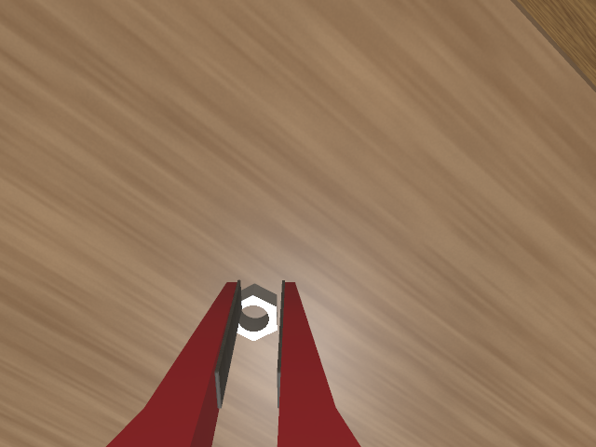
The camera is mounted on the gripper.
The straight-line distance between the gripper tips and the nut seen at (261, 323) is two centimetres.
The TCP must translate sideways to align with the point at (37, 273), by eight centimetres to the left.
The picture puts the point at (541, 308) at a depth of sixteen centimetres.
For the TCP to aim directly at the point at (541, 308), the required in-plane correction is ten centimetres to the right and two centimetres down.
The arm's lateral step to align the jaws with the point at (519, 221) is nine centimetres to the right.
